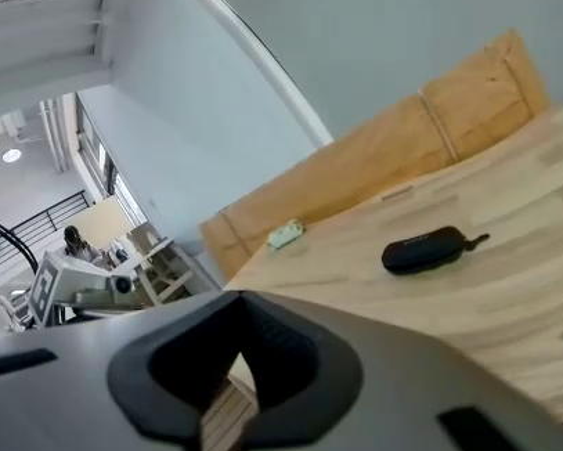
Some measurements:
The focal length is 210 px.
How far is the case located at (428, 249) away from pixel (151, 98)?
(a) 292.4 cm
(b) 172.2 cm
b
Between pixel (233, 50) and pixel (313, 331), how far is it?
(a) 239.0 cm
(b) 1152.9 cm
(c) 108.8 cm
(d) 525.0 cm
c
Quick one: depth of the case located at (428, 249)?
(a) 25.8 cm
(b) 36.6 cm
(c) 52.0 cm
b
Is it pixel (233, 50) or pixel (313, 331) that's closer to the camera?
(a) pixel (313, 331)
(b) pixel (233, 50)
a
